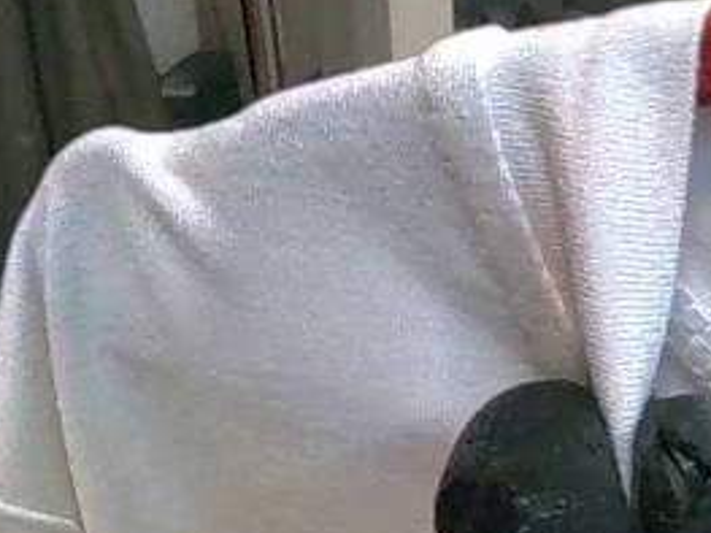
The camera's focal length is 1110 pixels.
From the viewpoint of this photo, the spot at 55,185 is 0.135 m away.
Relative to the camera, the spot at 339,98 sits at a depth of 0.114 m.
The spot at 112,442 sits 0.139 m from the camera.
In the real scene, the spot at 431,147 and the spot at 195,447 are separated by 0.051 m, point to point.
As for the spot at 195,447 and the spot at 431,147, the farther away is the spot at 195,447.
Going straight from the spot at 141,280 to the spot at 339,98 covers 0.034 m.
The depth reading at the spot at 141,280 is 0.130 m.
